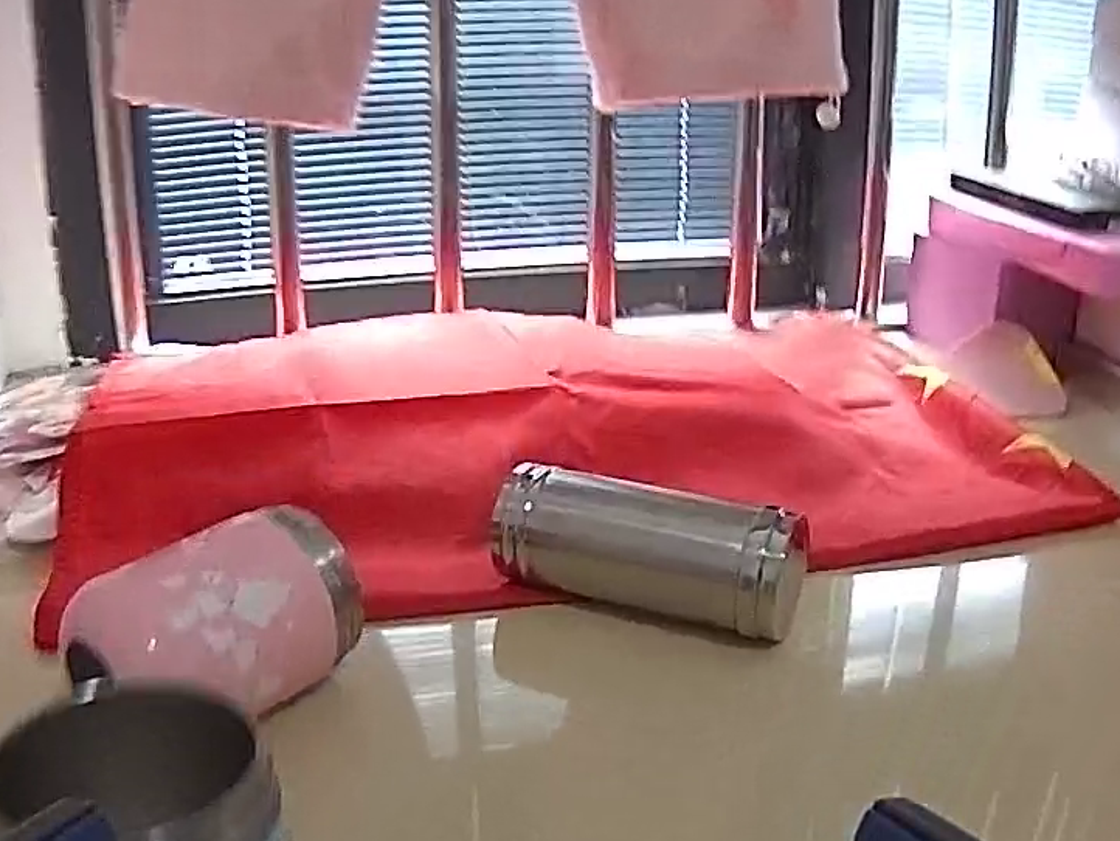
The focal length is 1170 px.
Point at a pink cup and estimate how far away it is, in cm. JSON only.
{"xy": [222, 612], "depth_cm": 45.7}
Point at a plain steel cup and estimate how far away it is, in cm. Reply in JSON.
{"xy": [649, 550], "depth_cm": 55.3}
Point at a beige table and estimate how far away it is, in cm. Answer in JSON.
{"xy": [649, 806], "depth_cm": 44.6}
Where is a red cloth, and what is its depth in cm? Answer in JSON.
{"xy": [649, 435], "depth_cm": 73.3}
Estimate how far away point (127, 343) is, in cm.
91.8
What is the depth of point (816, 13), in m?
0.800
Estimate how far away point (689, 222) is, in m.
1.051
